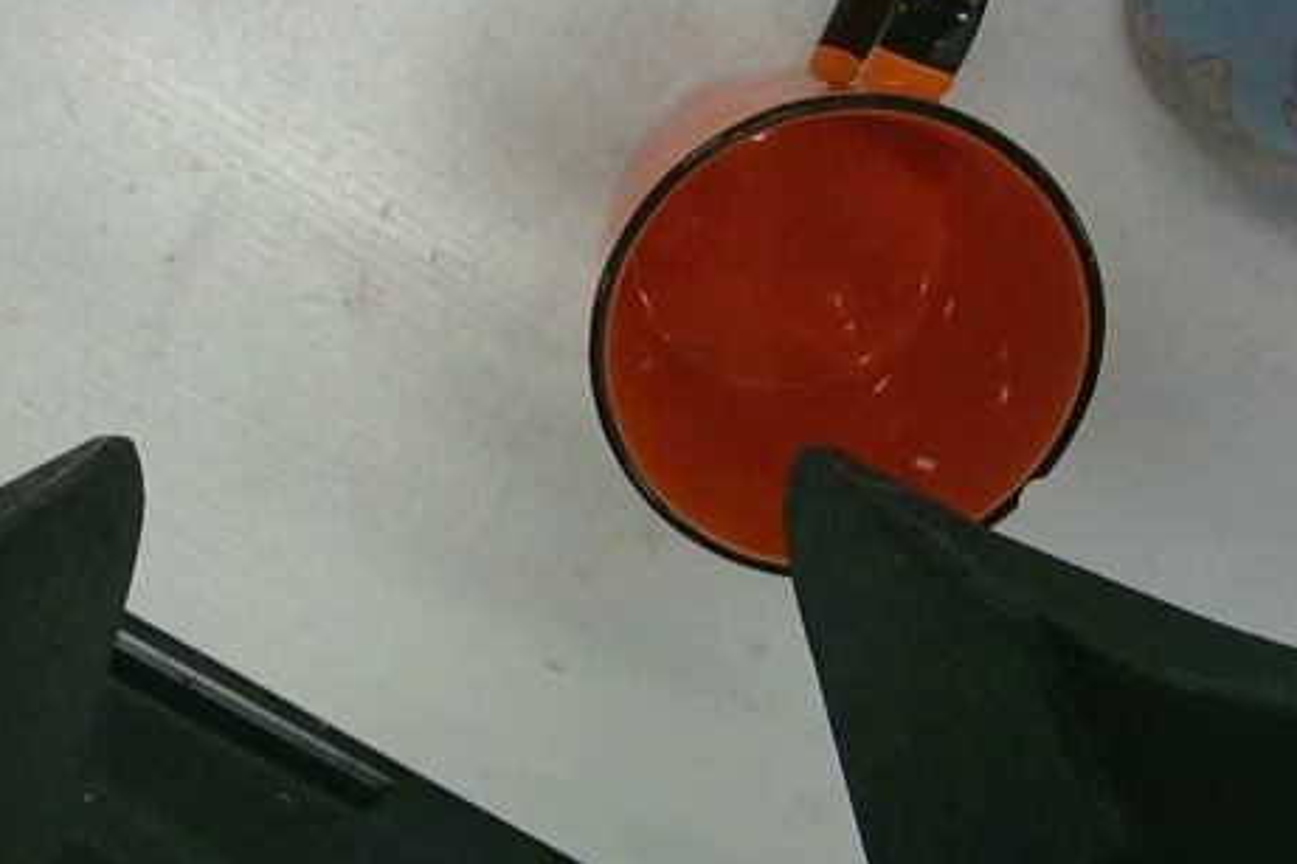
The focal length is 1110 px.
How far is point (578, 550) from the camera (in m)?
0.305
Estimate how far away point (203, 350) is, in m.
0.300
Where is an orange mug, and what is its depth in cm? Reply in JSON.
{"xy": [842, 265], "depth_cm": 26.7}
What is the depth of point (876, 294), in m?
0.268
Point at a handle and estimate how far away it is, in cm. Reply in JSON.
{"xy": [904, 21], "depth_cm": 18.4}
